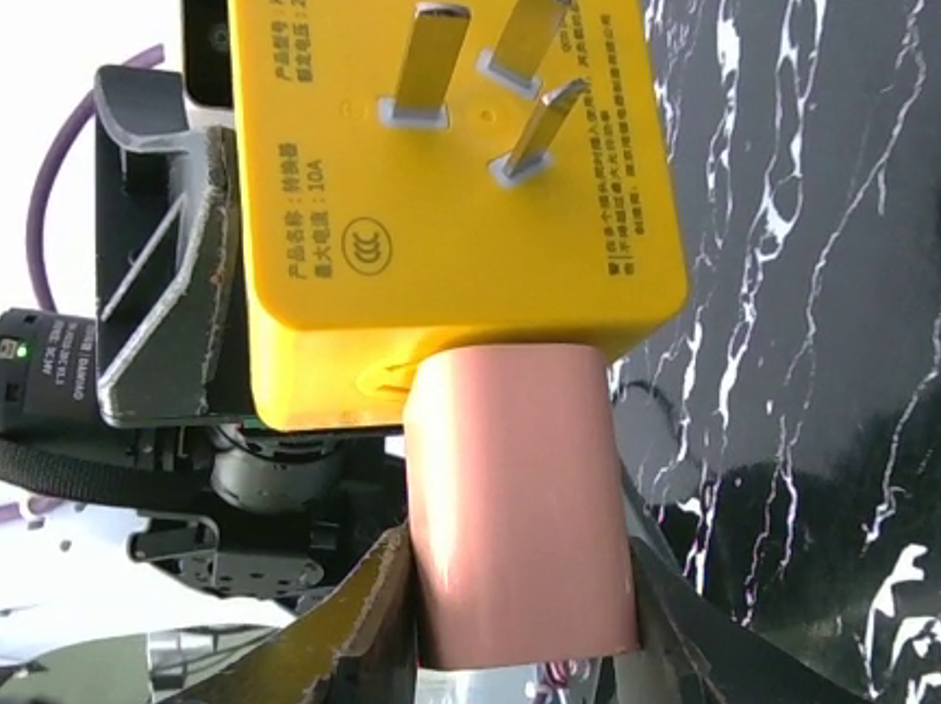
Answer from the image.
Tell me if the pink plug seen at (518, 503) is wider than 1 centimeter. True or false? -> true
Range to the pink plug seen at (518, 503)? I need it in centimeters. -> 11.6 centimeters
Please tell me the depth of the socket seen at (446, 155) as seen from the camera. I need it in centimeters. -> 11.3 centimeters
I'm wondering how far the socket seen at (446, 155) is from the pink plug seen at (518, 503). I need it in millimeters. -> 47 millimeters
